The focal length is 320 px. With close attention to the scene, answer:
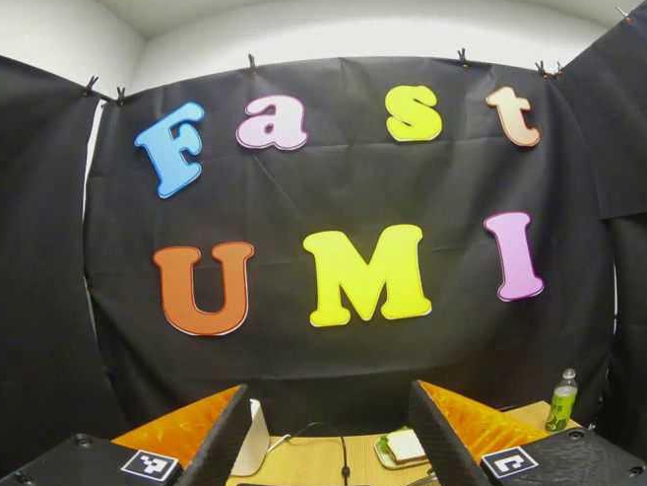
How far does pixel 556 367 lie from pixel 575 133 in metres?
0.883

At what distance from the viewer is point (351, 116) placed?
0.871 meters

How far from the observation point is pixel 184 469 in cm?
6.5

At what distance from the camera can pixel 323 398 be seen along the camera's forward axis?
28.99 inches

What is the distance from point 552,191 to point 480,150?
0.280m

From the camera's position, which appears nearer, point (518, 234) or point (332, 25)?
point (518, 234)

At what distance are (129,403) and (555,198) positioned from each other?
1546 mm

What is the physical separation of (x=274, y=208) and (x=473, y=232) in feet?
1.821

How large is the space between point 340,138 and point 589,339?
1029 millimetres

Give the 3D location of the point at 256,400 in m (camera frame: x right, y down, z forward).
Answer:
(-0.169, 0.441, 0.677)

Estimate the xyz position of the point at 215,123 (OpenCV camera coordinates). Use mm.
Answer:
(-340, -424, 880)

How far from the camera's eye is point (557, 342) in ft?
2.296

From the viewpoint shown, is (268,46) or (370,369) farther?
(268,46)

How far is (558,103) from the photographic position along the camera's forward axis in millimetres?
811

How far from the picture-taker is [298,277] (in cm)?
80.3

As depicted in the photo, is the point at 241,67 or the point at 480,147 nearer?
the point at 480,147

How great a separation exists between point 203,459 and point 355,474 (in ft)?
2.077

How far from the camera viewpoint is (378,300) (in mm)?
790

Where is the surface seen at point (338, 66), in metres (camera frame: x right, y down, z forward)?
(0.044, -0.667, 0.894)

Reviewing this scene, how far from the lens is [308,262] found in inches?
31.88

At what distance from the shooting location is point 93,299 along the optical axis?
2.557ft
